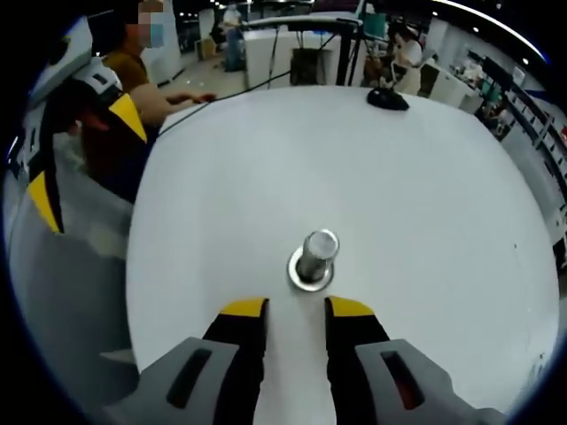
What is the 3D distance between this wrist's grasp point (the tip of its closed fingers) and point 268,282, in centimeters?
3.3

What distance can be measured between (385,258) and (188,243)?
0.191m

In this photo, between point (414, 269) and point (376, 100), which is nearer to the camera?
point (414, 269)

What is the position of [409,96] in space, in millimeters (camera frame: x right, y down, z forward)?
(342, -341, 371)

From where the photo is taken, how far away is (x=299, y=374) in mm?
109

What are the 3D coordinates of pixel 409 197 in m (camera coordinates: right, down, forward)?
(0.145, -0.024, 0.193)

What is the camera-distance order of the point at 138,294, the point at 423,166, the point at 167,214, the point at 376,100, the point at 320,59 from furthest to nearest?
the point at 320,59
the point at 376,100
the point at 423,166
the point at 167,214
the point at 138,294

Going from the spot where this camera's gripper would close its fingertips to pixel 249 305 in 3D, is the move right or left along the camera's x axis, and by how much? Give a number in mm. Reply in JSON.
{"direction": "left", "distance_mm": 25}

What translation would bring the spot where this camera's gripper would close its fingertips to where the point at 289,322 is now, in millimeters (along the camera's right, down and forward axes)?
(-4, 22, 7)

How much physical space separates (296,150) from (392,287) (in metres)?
0.191

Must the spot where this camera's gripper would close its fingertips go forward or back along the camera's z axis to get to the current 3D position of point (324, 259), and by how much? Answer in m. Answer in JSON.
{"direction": "back", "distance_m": 0.033}

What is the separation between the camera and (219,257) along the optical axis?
6.29 inches

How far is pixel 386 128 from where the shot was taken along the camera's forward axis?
265mm

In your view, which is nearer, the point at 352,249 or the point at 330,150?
the point at 352,249

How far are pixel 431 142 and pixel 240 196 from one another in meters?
0.350

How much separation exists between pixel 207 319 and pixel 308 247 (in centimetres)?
11.2

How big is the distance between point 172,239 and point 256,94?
320 mm

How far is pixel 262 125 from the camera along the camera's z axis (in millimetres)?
260

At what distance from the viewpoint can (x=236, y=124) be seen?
264 mm

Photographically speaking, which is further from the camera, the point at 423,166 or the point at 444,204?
the point at 423,166

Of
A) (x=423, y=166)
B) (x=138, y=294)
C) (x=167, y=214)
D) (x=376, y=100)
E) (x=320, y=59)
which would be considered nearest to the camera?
(x=138, y=294)

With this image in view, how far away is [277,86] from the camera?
169.8 cm

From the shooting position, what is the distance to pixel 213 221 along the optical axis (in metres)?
0.178

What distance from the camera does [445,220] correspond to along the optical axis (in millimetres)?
176

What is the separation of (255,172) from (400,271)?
18.6cm

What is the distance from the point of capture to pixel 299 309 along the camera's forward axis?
137 millimetres

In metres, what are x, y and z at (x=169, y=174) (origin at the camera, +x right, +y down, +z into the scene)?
(-0.163, -0.057, 0.214)
